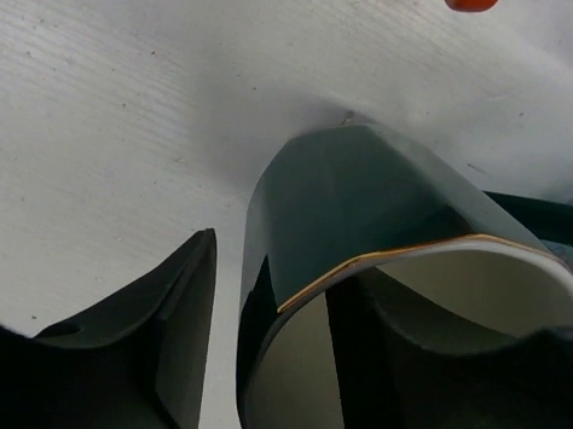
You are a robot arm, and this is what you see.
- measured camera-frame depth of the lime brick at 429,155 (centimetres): Lime brick not found
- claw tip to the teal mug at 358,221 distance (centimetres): 4.7
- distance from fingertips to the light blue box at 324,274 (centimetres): Not visible
